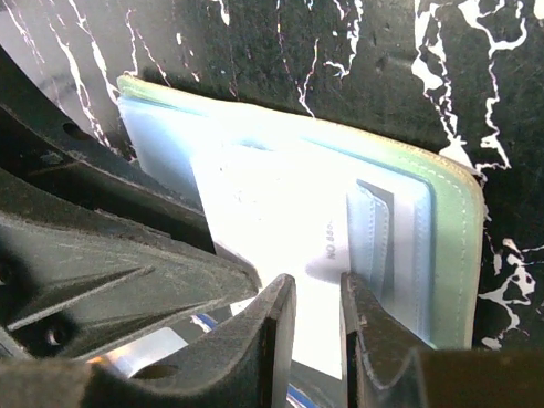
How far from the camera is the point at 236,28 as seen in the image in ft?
0.468

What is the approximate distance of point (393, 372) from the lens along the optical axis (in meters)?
0.069

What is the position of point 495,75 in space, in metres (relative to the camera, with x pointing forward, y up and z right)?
(0.090, 0.025, 0.044)

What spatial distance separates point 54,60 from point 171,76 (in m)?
0.113

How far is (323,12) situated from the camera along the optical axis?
0.379ft

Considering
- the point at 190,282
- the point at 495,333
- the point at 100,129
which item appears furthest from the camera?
the point at 100,129

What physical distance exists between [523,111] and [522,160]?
11 millimetres

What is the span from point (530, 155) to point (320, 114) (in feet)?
0.193

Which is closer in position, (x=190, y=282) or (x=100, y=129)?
(x=190, y=282)

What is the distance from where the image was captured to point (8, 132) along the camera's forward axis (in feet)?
0.552

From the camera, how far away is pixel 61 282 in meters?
0.172

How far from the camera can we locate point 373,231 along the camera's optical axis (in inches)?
5.15

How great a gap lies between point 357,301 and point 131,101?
0.131 m

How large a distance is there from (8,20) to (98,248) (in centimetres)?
18.8

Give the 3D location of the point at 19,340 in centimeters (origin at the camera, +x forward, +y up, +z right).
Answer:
(16.9, -4.5, -8.3)

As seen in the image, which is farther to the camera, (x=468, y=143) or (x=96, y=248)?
(x=96, y=248)

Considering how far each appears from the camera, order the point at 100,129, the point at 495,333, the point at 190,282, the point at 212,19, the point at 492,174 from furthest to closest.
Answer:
the point at 100,129, the point at 190,282, the point at 212,19, the point at 495,333, the point at 492,174

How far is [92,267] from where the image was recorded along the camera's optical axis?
0.168 meters

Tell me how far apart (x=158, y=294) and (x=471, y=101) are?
12.4 centimetres

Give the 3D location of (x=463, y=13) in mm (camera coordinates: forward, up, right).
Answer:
(89, 37, 37)

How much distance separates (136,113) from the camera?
200mm

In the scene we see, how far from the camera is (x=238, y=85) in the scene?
0.156 metres

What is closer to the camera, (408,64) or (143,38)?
(408,64)
